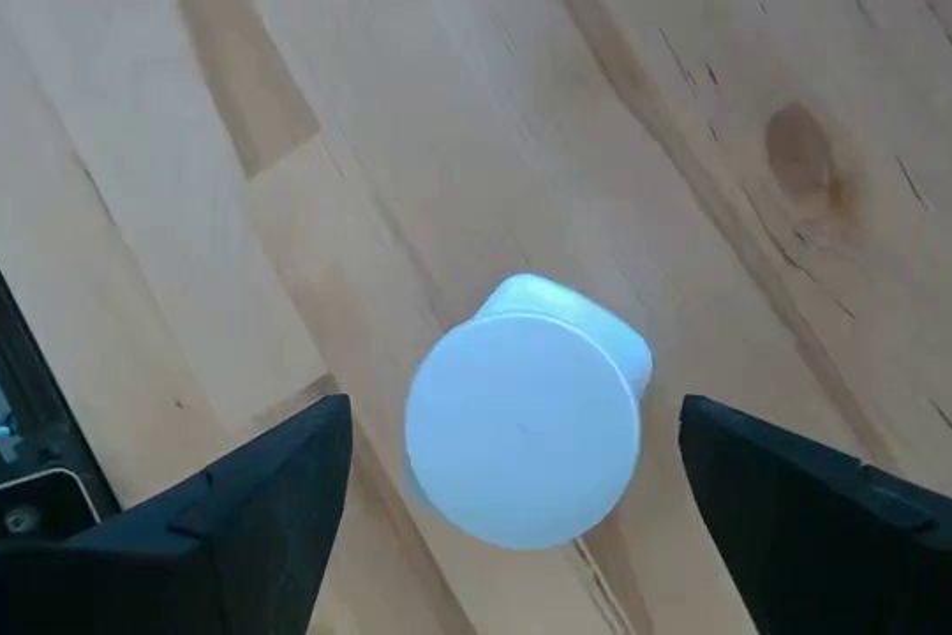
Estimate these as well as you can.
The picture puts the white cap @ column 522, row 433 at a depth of 94mm.
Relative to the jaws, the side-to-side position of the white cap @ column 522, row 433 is 2mm left.
